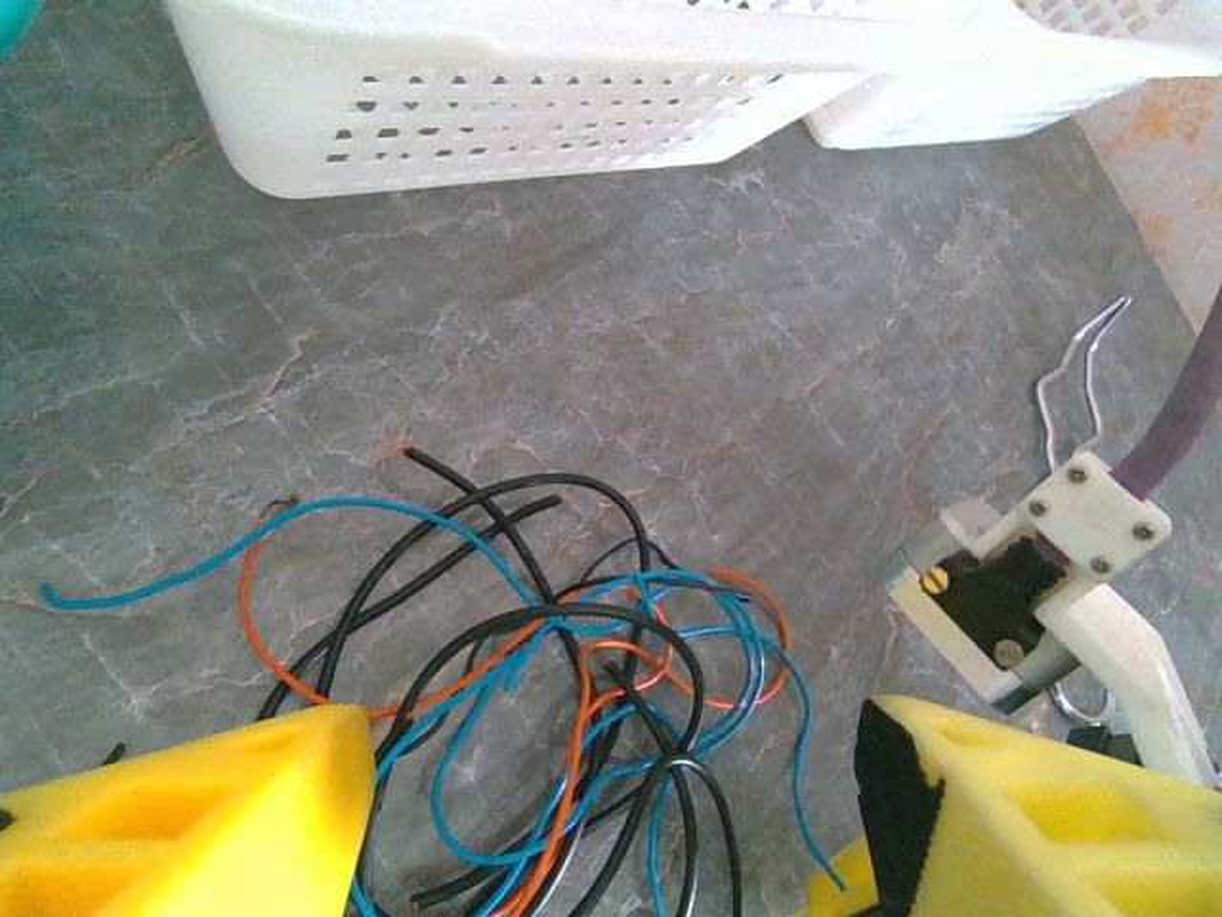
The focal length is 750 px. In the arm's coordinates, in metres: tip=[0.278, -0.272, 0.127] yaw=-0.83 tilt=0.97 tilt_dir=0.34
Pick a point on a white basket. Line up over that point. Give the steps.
White basket: at (888, 109)
Spot straight below the gripper: (392, 762)
Offset right in the picture ~ 0.173 m
Offset up in the picture ~ 0.262 m
Picture right, in the arm's axes = (cos(yaw), sin(yaw)) = (cos(-0.83), sin(-0.83)) = (0.675, -0.738)
Picture up, in the arm's axes = (-sin(yaw), cos(yaw)) = (0.738, 0.675)
Move = offset right * picture right + offset up * picture up = 0.173 * (0.675, -0.738) + 0.262 * (0.738, 0.675) = (0.310, 0.049) m
Goal = tip + move = (0.278, -0.272) + (0.310, 0.049) = (0.588, -0.223) m
Length of the move = sqrt(0.310**2 + 0.049**2) = 0.314 m
Lined up already (within 0.02 m)? 0.314 >= 0.02, so no
